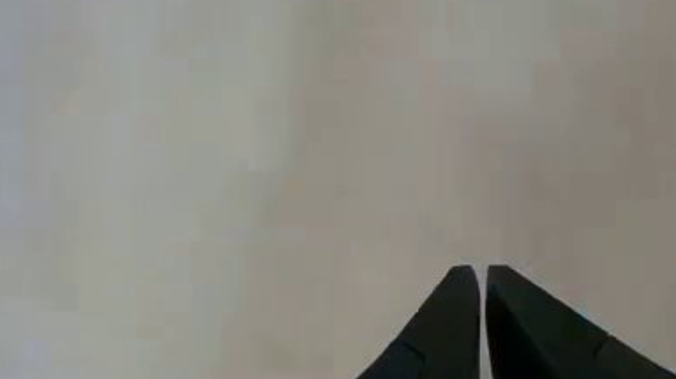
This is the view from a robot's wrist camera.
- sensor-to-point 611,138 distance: 195 millimeters.
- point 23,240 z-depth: 331 millimeters.
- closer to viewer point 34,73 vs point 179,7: Point 179,7.
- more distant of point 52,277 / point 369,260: Point 52,277.
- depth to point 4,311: 350 millimeters.
